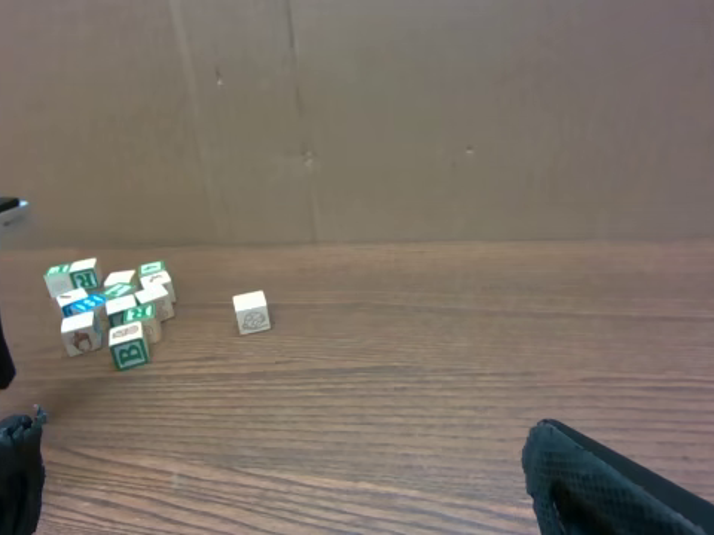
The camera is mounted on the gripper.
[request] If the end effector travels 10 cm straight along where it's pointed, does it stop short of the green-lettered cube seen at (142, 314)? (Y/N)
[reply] Y.
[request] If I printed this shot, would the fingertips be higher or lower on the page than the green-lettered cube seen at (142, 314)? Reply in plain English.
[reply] In the shot, the fingertips appear lower than the green-lettered cube seen at (142, 314).
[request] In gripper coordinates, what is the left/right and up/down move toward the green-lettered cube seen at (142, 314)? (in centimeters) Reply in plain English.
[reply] Go 15.3 cm left and 17.0 cm down.
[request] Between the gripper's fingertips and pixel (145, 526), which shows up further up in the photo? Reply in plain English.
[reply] In the photo, the gripper's fingertips appear further up.
